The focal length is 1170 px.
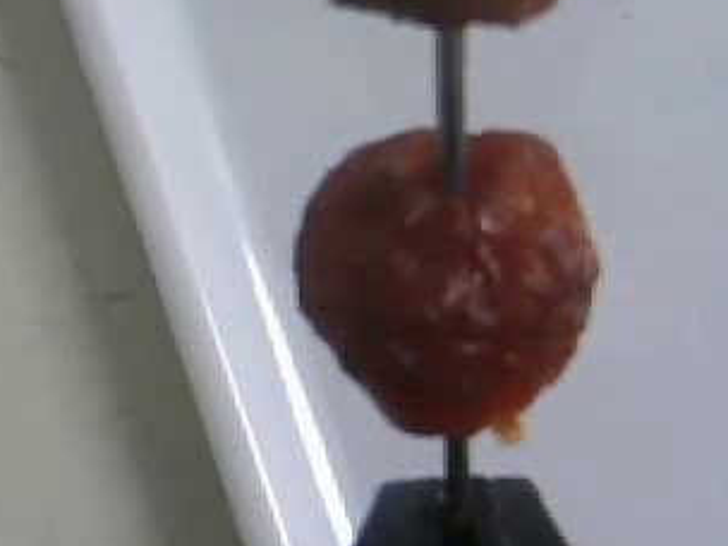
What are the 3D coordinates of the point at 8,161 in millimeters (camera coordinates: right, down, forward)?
(-61, -19, 207)

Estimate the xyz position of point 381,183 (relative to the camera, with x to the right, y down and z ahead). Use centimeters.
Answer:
(0.1, -0.7, 9.5)

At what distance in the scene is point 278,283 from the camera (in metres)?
0.204

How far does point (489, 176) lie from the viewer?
0.306 feet

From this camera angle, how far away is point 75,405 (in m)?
0.202

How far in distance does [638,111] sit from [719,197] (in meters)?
0.021

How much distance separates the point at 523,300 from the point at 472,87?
0.122m

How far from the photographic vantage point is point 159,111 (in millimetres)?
203

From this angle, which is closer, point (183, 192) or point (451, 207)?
point (451, 207)

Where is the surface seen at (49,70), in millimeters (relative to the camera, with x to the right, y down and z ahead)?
(-54, -35, 209)

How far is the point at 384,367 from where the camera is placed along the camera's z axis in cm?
9.4

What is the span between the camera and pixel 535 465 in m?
0.202

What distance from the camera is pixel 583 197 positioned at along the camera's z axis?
0.683ft

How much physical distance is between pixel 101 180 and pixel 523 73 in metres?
0.076

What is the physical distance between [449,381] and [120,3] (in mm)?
133

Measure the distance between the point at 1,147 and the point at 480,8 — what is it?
0.141 m

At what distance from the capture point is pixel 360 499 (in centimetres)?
20.1

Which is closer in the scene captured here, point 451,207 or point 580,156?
point 451,207

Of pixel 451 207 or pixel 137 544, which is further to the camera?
pixel 137 544

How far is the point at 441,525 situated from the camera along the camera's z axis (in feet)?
0.342

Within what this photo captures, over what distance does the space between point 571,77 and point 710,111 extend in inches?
1.03
